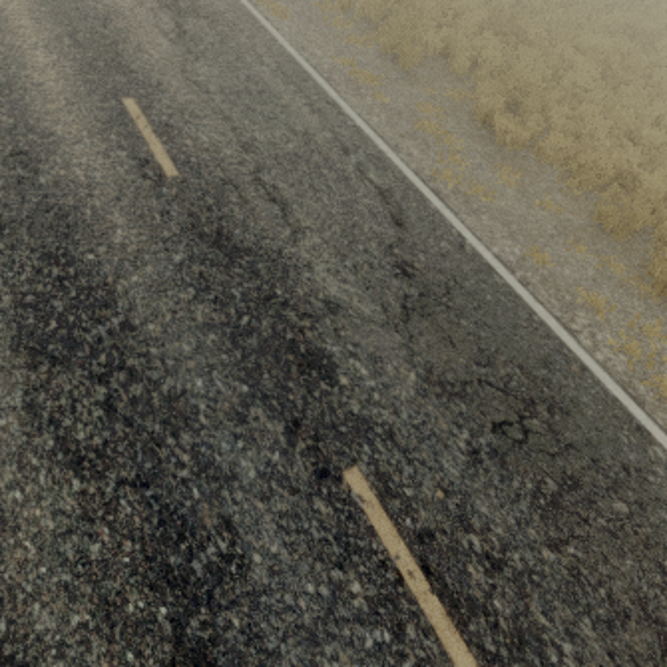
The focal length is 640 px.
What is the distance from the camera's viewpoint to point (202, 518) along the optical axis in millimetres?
5766

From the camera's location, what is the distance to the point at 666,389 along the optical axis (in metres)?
8.06

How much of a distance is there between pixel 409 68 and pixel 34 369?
32.0 feet

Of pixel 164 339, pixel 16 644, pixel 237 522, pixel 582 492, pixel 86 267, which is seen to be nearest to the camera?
pixel 16 644

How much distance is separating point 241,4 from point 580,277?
30.7 feet

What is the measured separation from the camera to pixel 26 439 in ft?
19.9

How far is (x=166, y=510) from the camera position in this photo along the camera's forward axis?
18.9 feet

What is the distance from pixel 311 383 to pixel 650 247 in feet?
21.2

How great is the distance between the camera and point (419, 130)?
11.6 meters

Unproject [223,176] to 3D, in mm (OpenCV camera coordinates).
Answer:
(-1618, -2294, 9284)

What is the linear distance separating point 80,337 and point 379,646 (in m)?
4.40

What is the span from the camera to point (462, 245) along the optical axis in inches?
364

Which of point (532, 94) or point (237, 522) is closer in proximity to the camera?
point (237, 522)

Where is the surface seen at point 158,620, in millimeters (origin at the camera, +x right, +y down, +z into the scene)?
(-1446, 2351, 5153)

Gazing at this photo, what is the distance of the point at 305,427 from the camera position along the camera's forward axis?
21.6 ft

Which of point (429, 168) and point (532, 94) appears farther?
point (532, 94)

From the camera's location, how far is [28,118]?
9.53m

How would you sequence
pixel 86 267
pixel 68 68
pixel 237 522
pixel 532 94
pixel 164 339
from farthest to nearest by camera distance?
1. pixel 532 94
2. pixel 68 68
3. pixel 86 267
4. pixel 164 339
5. pixel 237 522

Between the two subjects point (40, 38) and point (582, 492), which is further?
point (40, 38)

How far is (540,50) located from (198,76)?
7633mm

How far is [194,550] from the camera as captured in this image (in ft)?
18.3

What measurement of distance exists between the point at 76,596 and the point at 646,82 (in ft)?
50.3

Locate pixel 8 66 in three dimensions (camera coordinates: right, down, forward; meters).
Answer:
(-5.39, -4.41, 10.42)
